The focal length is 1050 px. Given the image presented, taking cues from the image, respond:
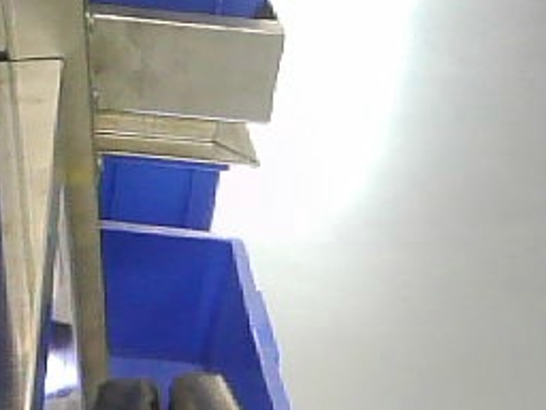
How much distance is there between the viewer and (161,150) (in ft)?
2.530

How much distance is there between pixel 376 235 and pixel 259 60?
134.0 centimetres

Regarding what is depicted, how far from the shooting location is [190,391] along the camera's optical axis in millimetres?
112

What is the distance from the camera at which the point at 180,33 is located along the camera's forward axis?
69.8cm

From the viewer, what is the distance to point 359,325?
1.768 m

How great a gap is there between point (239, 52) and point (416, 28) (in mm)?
2416

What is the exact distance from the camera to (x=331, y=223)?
6.771ft

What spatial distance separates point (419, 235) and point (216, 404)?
6.386 ft

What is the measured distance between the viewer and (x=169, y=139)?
763mm

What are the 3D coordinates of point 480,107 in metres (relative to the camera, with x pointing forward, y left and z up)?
(2.566, -0.485, 0.230)

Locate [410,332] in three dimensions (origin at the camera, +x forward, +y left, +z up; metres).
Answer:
(1.756, -0.220, -0.206)

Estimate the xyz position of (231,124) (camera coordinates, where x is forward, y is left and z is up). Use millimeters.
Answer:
(764, 30, 58)

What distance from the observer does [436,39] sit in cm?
298.7

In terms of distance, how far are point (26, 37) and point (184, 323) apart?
0.744 m

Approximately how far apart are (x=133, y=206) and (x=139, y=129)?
0.638m

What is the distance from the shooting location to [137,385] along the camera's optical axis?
0.363 ft

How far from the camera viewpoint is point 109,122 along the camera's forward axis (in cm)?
74.9
